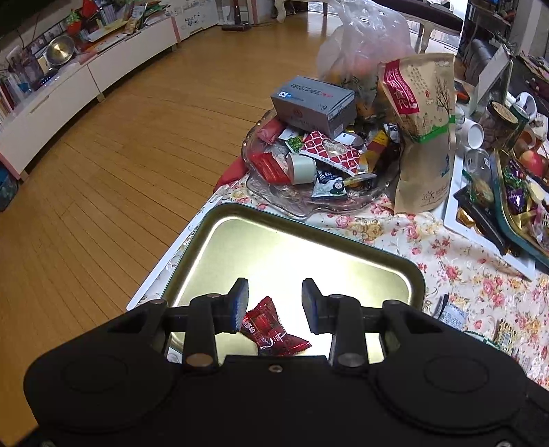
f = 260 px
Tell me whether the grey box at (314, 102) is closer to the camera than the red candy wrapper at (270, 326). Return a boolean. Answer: False
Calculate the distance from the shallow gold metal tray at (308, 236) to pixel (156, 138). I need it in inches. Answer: Close to 34.0 in.
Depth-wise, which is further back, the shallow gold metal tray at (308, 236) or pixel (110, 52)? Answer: pixel (110, 52)
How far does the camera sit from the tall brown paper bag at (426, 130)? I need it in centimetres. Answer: Somewhere near 26.6 cm.
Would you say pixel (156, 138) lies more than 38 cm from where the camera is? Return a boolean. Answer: True
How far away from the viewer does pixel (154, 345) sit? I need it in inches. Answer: I'd estimate 2.6 in.
